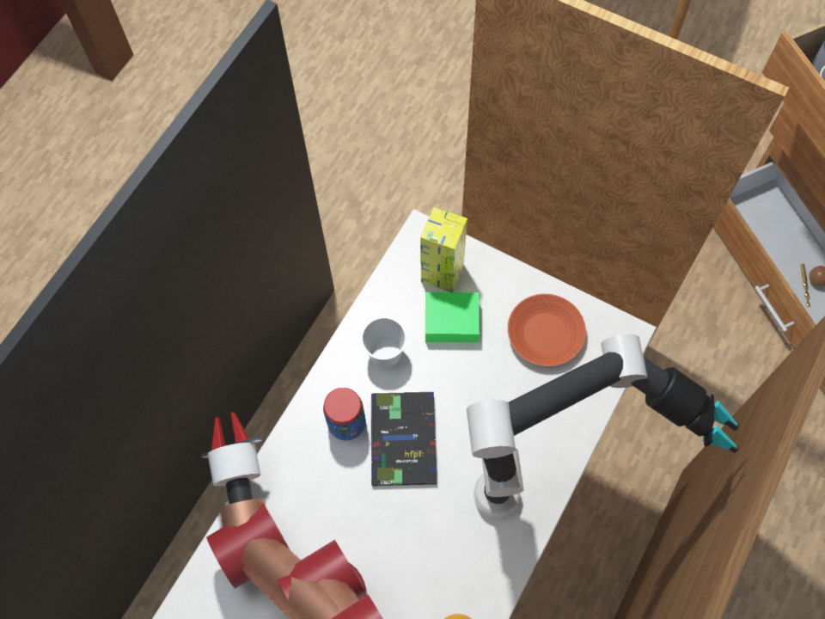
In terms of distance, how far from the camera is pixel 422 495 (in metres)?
1.820

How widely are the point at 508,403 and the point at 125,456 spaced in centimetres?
91.1

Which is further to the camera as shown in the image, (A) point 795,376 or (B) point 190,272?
(B) point 190,272

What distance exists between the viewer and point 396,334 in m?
1.904

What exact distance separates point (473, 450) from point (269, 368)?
48.39 inches

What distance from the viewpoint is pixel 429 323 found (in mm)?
1907

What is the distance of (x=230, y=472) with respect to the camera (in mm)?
1696

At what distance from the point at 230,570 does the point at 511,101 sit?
1043mm

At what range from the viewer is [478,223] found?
2.543 meters

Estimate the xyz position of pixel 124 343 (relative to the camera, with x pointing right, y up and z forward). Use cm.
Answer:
(-50.1, -5.9, 176.1)

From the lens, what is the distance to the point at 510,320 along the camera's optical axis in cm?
192.9

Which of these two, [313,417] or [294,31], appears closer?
[313,417]

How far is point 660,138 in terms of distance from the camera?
187.9 cm

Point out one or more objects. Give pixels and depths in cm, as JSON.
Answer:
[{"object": "book", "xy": [403, 438], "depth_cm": 184.8}, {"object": "box", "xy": [452, 317], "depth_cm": 191.1}]

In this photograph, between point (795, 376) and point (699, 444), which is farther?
point (699, 444)

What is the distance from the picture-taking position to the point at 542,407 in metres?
1.456

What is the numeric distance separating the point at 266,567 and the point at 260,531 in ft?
0.245

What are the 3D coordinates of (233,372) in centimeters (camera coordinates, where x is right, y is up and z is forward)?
(-41.1, -14.5, 232.7)
